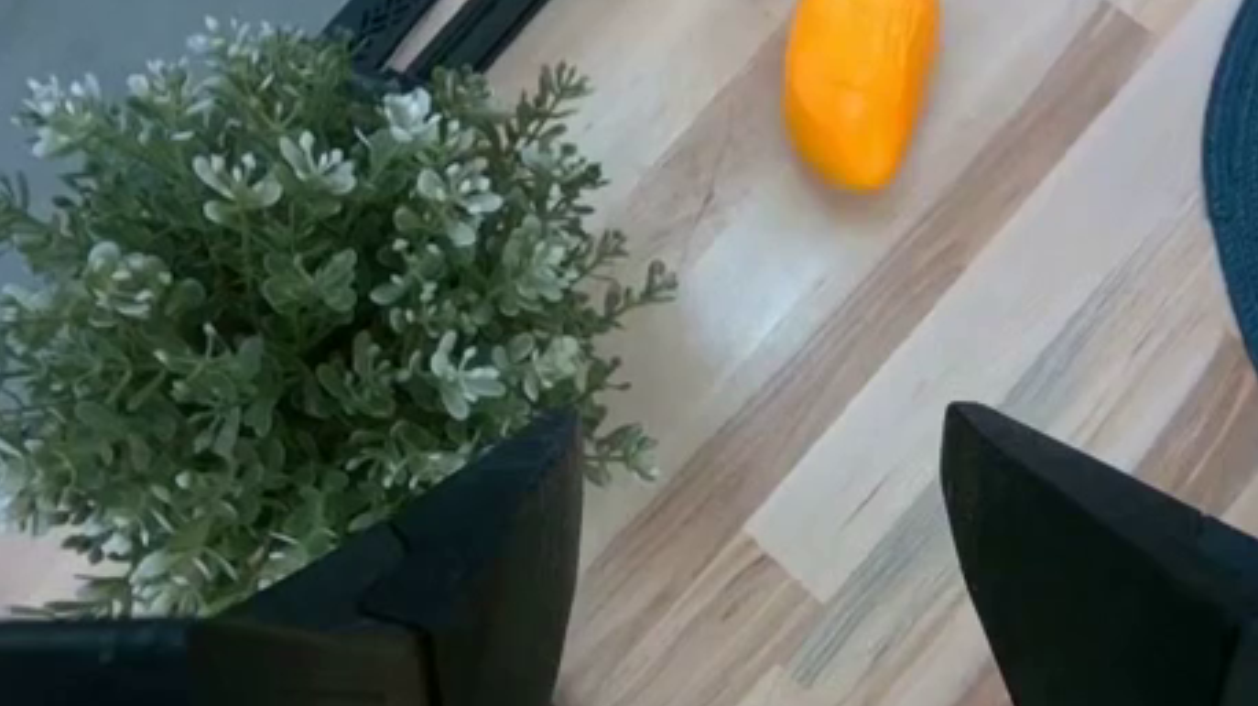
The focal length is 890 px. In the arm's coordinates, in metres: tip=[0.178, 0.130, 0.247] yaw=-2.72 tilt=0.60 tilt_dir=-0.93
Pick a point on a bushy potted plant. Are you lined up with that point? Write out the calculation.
Bushy potted plant: at (319, 298)
Where the gripper would land if it went straight down: (801, 486)
Offset right in the image: about -0.101 m
Offset up in the image: about 0.038 m
Image right, in the arm's axes = (cos(yaw), sin(yaw)) = (cos(-2.72), sin(-2.72)) = (-0.912, -0.409)
Image up, in the arm's axes = (-sin(yaw), cos(yaw)) = (0.409, -0.912)
Move = offset right * image right + offset up * image up = -0.101 * (-0.912, -0.409) + 0.038 * (0.409, -0.912) = (0.108, 0.007) m
Goal = tip + move = (0.178, 0.130) + (0.108, 0.007) = (0.286, 0.137) m
Length of the move = sqrt(0.108^2 + 0.007^2) = 0.108 m
Lined up (within 0.02 m)? 0.108 >= 0.02, so no
